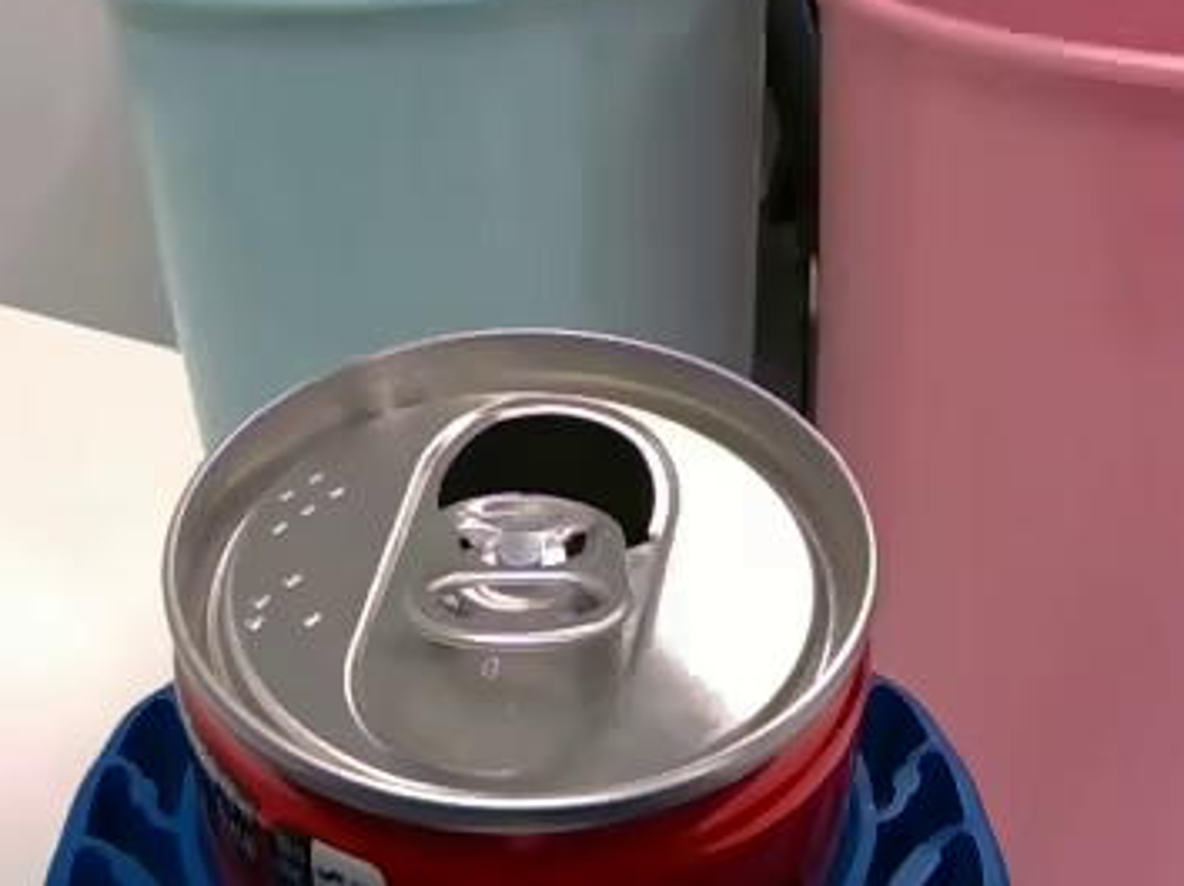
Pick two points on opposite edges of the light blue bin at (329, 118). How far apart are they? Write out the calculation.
Physical span ≈ 13.8 cm
Edge pixels: (148, 174), (761, 89)
Span in the image = √((761 − 148)² + (174 − 89)²) = 619 px
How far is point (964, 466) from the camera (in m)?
0.229
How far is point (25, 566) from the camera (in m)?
0.454
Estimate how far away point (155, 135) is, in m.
0.286
